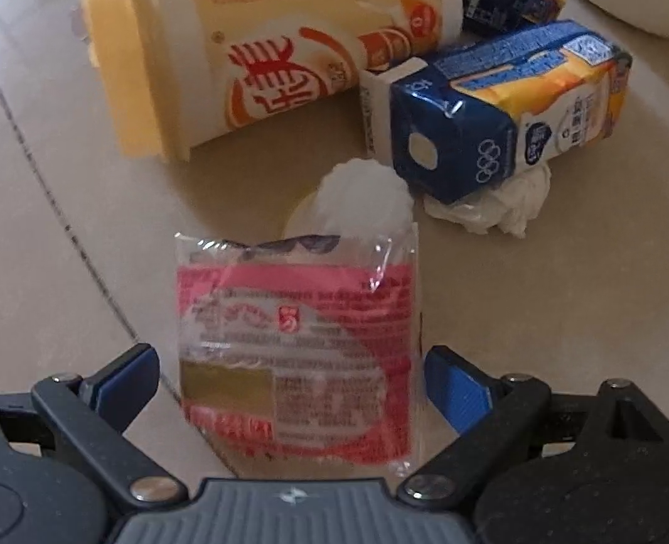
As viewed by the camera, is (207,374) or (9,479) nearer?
(9,479)

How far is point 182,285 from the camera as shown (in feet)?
0.456

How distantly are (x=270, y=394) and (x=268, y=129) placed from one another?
0.111 m

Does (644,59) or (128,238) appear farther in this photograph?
(644,59)

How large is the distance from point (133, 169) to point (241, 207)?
0.165 feet

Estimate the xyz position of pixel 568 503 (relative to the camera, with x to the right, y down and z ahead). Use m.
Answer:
(0.035, 0.034, 0.057)

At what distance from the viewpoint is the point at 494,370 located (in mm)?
177

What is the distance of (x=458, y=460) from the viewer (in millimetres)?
72

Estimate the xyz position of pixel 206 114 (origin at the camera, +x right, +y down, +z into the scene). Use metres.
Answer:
(-0.040, -0.050, 0.139)

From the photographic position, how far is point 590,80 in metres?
0.153

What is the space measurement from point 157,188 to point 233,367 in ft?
0.285

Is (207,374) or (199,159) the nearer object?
(207,374)

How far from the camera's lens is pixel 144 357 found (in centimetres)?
12.4

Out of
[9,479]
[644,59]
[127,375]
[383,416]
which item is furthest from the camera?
[644,59]

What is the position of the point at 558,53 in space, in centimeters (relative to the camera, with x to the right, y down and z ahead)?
(9.2, -8.5, 15.8)

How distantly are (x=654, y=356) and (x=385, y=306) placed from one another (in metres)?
0.155

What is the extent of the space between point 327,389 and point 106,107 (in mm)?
157

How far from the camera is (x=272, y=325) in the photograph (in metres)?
0.132

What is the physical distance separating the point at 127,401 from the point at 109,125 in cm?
13.0

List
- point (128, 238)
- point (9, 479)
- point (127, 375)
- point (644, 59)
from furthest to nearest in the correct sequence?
point (644, 59)
point (128, 238)
point (127, 375)
point (9, 479)

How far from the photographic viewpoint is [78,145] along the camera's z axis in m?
0.180

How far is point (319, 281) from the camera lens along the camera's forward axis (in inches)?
5.13

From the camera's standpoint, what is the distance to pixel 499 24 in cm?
19.7
